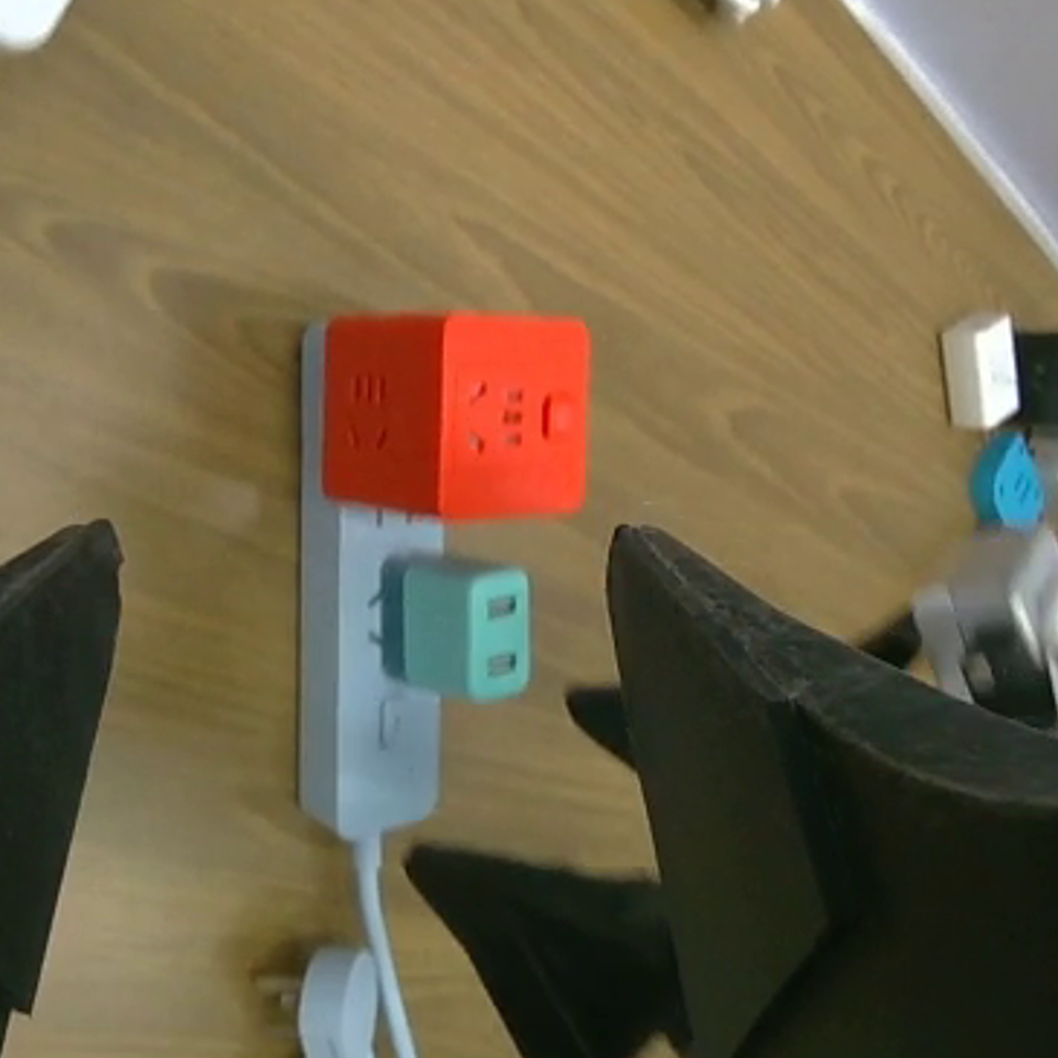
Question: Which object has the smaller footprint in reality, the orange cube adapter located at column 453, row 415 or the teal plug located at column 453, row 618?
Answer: The teal plug

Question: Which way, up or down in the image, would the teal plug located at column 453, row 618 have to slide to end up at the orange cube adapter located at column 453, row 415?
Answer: Up

